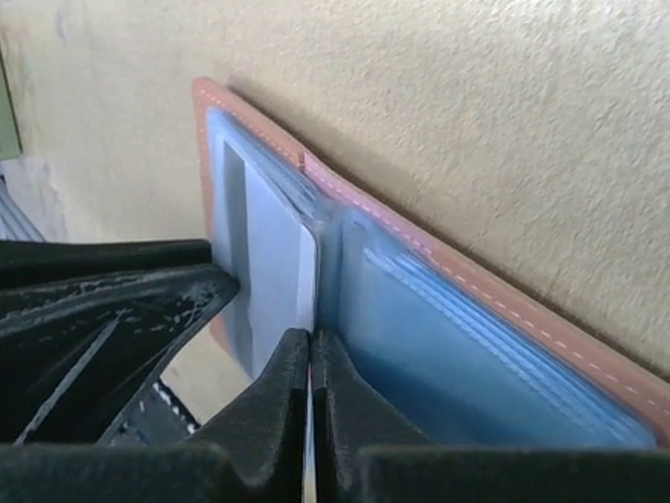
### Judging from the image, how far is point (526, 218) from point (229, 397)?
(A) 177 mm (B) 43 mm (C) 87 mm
A

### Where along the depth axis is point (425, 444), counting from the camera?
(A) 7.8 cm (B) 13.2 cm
A

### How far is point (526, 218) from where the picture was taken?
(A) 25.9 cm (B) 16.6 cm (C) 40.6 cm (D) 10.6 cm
D

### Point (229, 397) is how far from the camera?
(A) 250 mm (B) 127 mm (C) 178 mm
A

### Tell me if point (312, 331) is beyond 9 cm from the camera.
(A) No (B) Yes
B

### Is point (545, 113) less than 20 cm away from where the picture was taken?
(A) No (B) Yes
B

